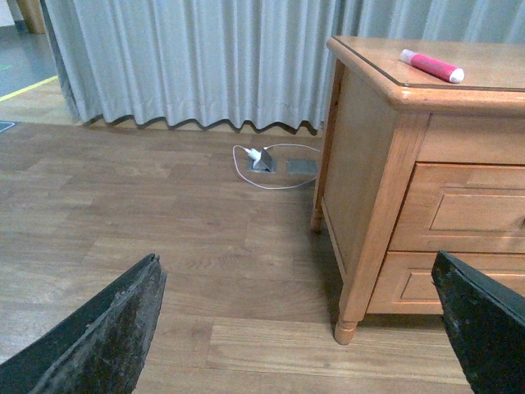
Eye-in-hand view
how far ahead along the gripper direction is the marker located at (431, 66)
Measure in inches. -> 14
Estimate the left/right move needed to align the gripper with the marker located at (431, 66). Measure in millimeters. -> 200 right
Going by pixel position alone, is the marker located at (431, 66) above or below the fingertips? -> above
